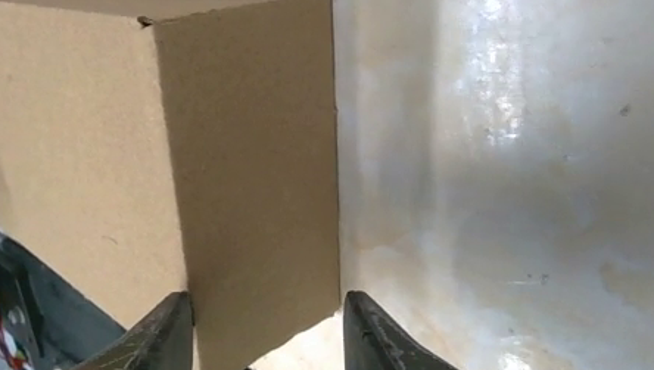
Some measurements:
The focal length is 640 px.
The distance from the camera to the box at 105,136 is 15.4 cm.
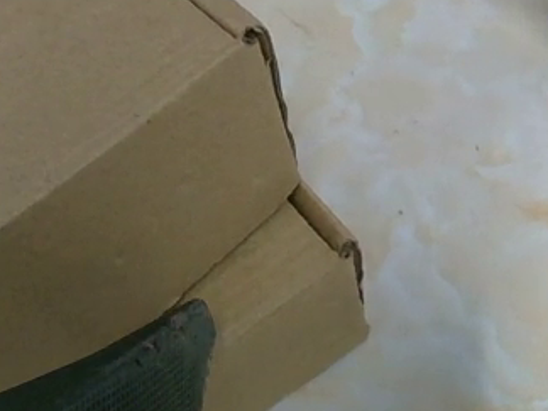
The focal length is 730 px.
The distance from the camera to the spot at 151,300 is 16.8 cm.
